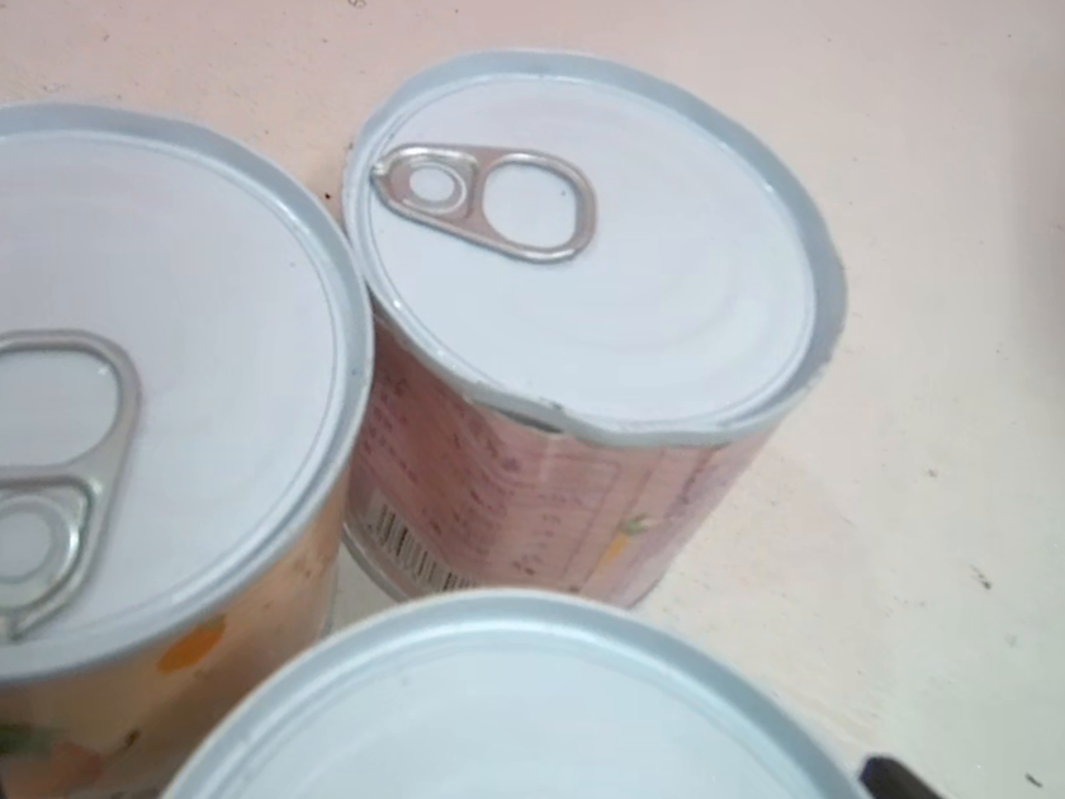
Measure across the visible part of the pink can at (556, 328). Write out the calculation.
Actual size ≈ 6.4 cm
Edges: (380, 328), (841, 328)
Size in the image = 841 − 380 = 461 px
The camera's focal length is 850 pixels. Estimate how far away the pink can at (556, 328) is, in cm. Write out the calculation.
Distance = focal length × actual size ÷ size in the image = 850 × 6.4 ÷ 461 = 11.8 cm
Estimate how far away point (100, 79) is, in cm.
22.2
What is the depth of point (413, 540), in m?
0.136
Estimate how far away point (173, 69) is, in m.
0.230
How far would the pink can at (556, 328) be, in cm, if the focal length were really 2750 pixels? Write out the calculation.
Distance = focal length × actual size ÷ size in the image = 2750 × 6.4 ÷ 461 = 38.2 cm
